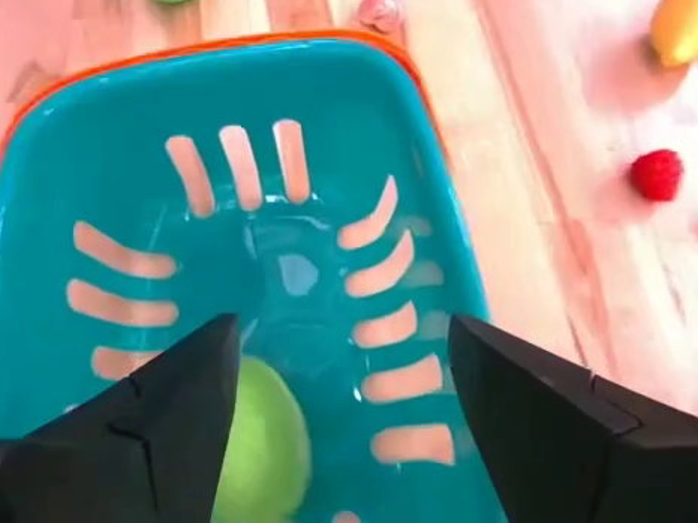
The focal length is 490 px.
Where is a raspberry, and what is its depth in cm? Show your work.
Position in the image: (658, 165)
Opposite edges: (656, 150), (656, 200)
Size in pixels = 200 - 150 = 50 px
Actual size ≈ 2.6 cm
Distance from the camera = focal length × actual size / size in pixels = 490 × 2.6 / 50 = 25.5 cm
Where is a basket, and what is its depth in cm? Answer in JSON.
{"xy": [225, 179], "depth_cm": 26.4}
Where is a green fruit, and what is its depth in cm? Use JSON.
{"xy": [264, 477], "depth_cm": 19.2}
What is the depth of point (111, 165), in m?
0.221
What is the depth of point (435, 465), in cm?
19.3
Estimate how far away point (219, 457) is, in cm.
8.6
